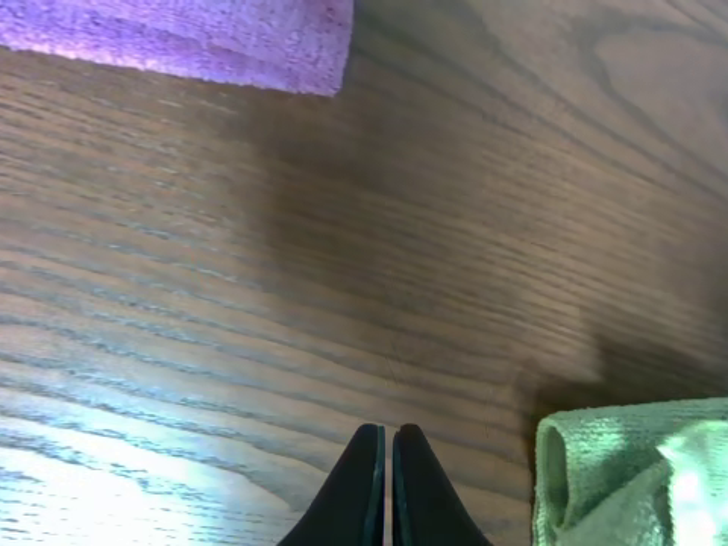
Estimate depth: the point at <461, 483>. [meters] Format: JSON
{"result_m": 0.228}

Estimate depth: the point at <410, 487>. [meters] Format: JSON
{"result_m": 0.068}

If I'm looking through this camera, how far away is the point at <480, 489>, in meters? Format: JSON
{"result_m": 0.230}

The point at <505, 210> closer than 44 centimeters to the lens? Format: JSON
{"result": true}

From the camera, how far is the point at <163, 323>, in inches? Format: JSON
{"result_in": 7.8}

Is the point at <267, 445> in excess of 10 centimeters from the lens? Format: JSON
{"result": true}

